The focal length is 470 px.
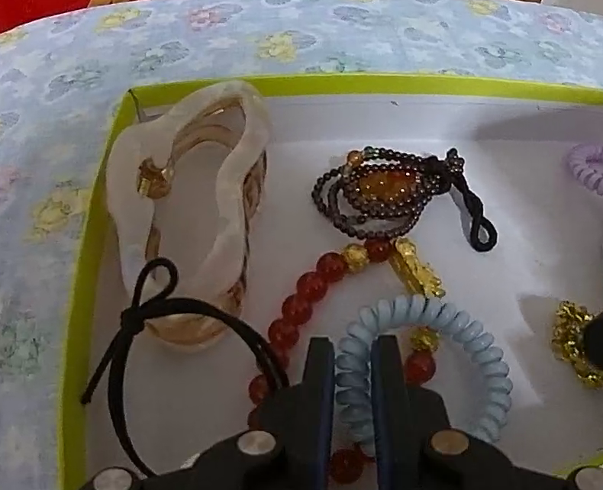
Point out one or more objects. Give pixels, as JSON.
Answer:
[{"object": "black cord tie", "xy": [135, 320]}, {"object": "gold chain", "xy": [573, 342]}, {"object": "red bead bracelet", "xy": [311, 301]}, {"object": "light blue coil hair tie", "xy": [424, 369]}, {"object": "dark bead necklace", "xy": [378, 193]}]

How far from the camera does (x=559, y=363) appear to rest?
0.460 ft

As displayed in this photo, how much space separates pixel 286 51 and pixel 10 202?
159mm

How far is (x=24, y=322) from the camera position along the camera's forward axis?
146 millimetres

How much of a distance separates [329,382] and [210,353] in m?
0.052

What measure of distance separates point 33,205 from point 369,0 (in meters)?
0.238

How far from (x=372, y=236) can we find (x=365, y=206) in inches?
0.54

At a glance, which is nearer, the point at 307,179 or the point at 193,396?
the point at 193,396

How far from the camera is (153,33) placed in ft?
0.822

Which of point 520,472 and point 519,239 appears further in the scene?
point 519,239

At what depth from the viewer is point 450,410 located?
0.132 m

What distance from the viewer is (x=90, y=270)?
12.6 centimetres

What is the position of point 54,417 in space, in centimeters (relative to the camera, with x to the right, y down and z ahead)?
(-8.0, 5.5, 12.8)

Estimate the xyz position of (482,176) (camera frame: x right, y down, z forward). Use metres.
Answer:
(0.077, -0.029, 0.187)

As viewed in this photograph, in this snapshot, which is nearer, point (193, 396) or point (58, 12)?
point (193, 396)

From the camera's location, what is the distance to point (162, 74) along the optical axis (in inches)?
8.93

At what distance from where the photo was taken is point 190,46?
9.51 inches

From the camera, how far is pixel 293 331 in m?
0.142
